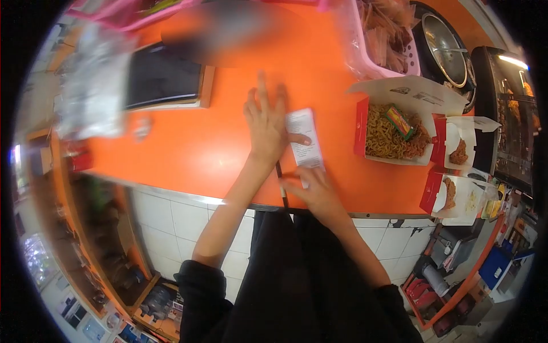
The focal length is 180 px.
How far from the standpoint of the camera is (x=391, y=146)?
30.5cm

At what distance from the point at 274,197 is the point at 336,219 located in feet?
0.47

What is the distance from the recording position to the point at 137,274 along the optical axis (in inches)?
50.49

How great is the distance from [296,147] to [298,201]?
118mm

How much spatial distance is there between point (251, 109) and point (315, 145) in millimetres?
149

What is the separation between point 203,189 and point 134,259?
6.267 ft

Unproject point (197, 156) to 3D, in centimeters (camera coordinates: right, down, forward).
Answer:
(-18.3, -3.6, 36.7)

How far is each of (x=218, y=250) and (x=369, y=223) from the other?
1.43 metres

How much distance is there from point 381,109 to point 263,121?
0.25 m

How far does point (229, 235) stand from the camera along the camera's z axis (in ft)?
0.95

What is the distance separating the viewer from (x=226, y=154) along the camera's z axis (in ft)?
1.21

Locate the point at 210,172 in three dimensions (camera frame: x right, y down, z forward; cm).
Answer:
(-15.3, -0.1, 37.6)

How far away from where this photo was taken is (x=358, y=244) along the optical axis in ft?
0.99

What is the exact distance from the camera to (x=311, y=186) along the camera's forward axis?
32.1cm

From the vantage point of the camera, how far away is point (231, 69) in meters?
0.33

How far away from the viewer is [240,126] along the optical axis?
0.36 metres

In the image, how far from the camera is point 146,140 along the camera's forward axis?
0.35 m

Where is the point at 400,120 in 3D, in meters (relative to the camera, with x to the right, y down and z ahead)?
(0.253, -0.108, 0.283)
